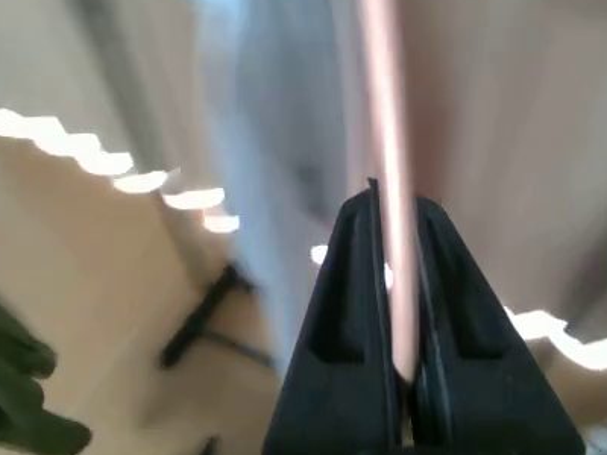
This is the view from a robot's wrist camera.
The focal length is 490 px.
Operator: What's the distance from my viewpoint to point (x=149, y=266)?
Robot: 4.3 feet
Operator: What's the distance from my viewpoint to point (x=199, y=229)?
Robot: 4.4 feet
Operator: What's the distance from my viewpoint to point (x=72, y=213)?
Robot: 4.6 feet
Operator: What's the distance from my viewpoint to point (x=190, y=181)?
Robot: 4.2 feet
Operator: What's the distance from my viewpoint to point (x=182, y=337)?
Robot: 3.9 feet
